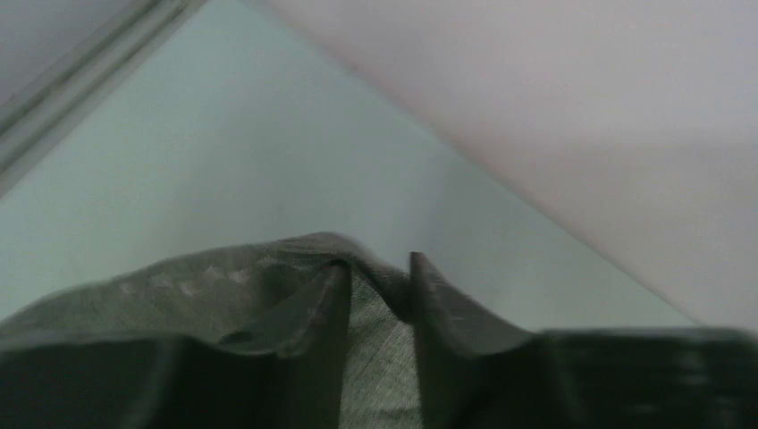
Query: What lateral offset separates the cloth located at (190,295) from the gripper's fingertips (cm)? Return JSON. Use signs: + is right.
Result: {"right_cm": -18.2}
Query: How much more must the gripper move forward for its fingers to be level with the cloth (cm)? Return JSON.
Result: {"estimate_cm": 9.6}
